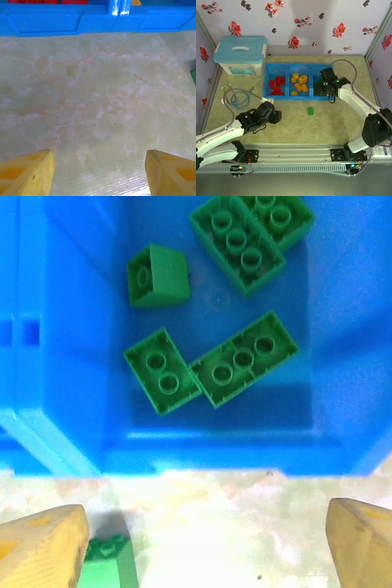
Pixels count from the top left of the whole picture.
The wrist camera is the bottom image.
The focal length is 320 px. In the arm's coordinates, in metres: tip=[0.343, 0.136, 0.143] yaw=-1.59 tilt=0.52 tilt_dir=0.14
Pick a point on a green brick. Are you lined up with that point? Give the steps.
Green brick: at (109, 563)
Going straight down, the gripper lands at: (219, 472)
Offset right in the image ≈ -0.071 m
Offset up in the image ≈ -0.059 m
Image right, in the arm's axes = (cos(yaw), sin(yaw)) = (cos(-1.59), sin(-1.59)) = (-0.019, -1.000)
Image up, in the arm's axes = (-sin(yaw), cos(yaw)) = (1.000, -0.019)
Move = offset right × image right + offset up × image up = -0.071 × (-0.019, -1.000) + (-0.059) × (1.000, -0.019) = (-0.058, 0.072) m
New position = tip + move = (0.343, 0.136) + (-0.058, 0.072) = (0.285, 0.208) m
Distance to move = √((-0.058)² + 0.072²) = 0.092 m
Lined up (within 0.02 m)? 0.092 ≥ 0.02, so no
